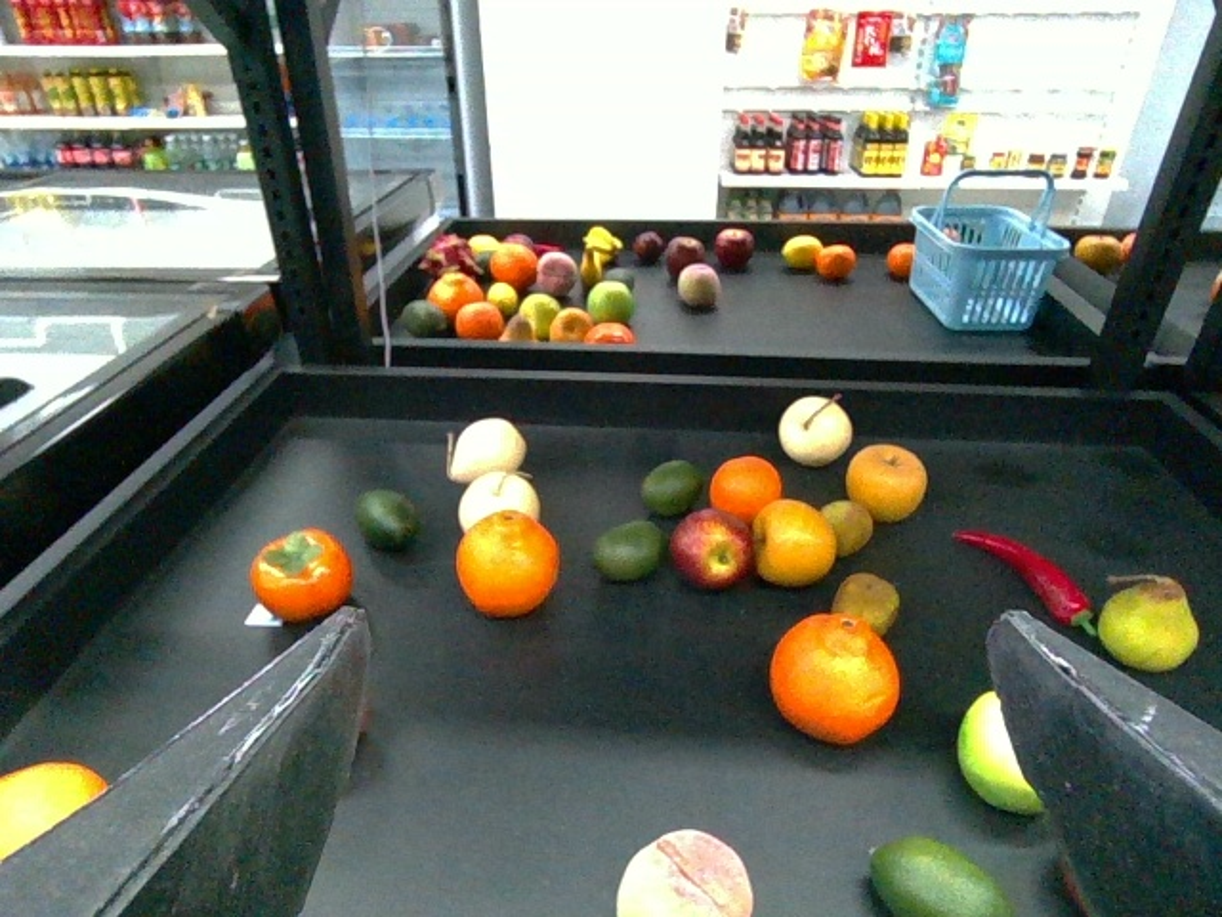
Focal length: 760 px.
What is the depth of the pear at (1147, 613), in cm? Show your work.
Actual size ≈ 8.5 cm
Endpoints: (1147, 575), (1147, 671)
Size in the image = 671 − 575 = 96 px
Distance = focal length × actual size / size in the image = 760 × 8.5 / 96 = 67.3 cm
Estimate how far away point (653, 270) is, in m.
1.739
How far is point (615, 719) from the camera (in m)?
0.635
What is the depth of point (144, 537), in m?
0.787
